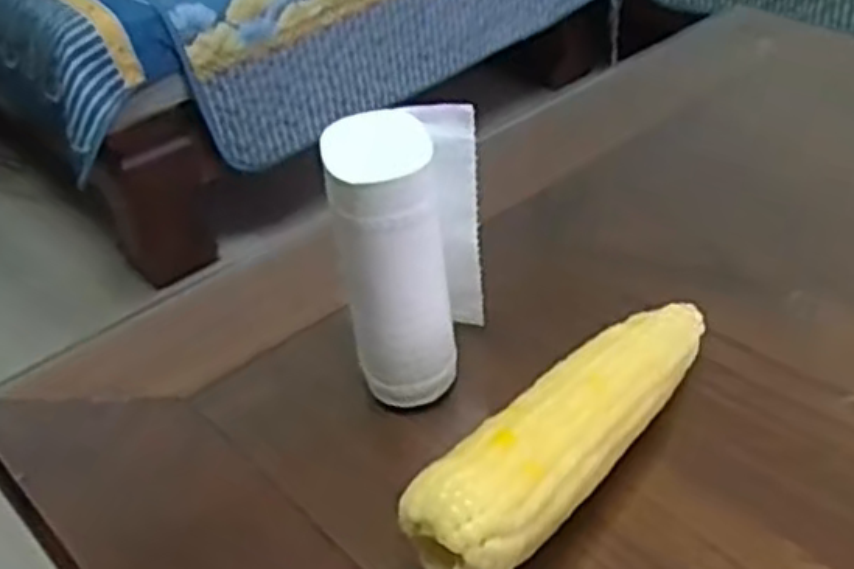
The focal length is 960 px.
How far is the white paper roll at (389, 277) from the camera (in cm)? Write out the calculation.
Edges: (370, 111), (414, 407)
Physical span ≈ 15.4 cm
Span in pixels = √((414 − 370)² + (407 − 111)²) = 299 px
Depth = focal length × physical span ÷ span in pixels = 960 × 15.4 ÷ 299 = 49.4 cm
